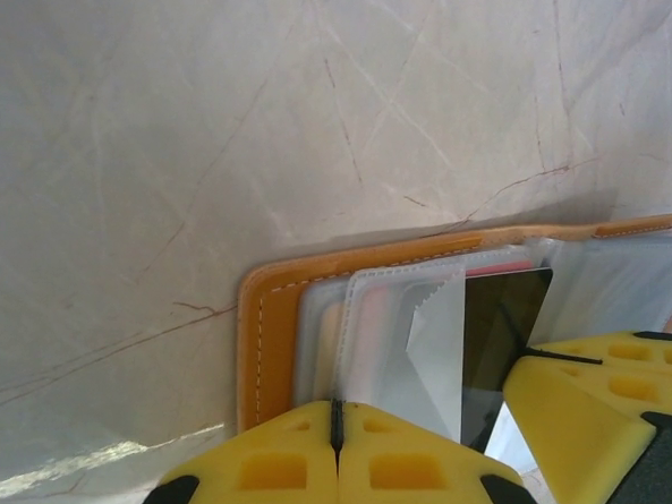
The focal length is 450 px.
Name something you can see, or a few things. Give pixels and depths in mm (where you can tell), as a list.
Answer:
- clear sleeve (398, 349)
- card holder (268, 349): 83 mm

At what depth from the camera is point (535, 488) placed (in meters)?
0.202

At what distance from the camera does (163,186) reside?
0.205 ft

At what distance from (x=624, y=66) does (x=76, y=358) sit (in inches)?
5.35

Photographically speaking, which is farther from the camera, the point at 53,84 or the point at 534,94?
the point at 534,94

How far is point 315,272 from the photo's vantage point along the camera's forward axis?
3.23 inches

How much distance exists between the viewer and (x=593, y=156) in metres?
0.122

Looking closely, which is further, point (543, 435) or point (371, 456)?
point (543, 435)

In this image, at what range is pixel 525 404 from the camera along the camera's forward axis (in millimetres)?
121

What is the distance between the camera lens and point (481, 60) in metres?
0.085

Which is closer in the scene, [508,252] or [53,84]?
[53,84]

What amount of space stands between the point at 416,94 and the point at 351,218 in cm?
2.5

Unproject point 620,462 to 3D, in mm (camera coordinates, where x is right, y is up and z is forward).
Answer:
(62, -46, 95)

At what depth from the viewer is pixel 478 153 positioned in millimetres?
95

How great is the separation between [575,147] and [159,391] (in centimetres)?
11.3

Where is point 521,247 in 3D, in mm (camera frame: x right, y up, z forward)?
(48, 1, 114)

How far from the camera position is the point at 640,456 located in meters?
0.093

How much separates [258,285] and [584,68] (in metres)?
0.090
